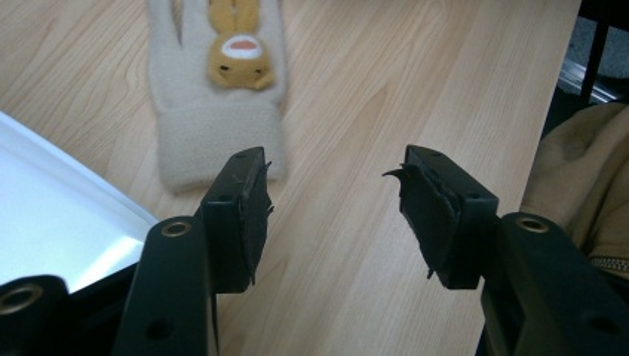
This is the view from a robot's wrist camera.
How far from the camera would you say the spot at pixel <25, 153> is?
188 mm.
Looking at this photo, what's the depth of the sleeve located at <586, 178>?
235 mm.
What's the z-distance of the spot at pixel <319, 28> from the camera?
251 mm.
